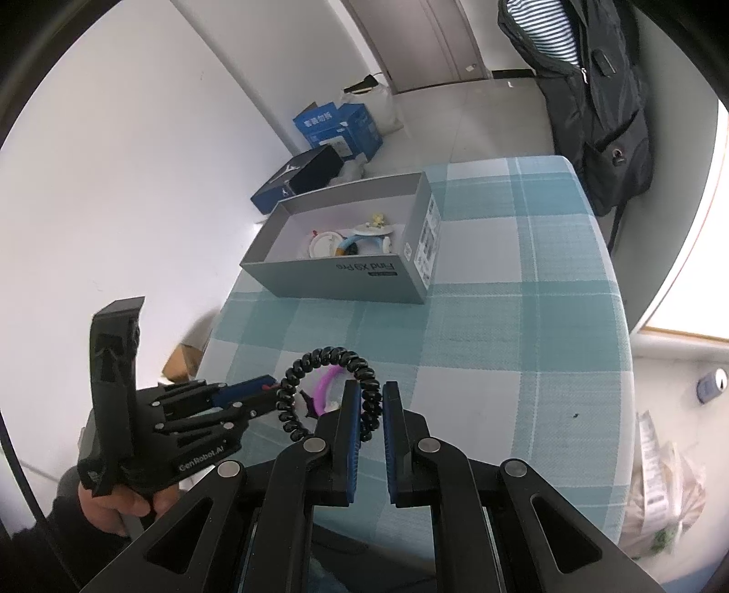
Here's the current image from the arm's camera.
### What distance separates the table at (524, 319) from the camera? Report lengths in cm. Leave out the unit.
18.1

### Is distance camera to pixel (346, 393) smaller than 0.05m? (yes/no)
No

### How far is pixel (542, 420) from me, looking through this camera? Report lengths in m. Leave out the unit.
0.144

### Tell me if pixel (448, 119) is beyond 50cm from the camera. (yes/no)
Yes

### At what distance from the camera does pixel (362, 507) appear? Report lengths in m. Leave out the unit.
0.163

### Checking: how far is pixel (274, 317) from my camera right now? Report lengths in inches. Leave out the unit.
11.7

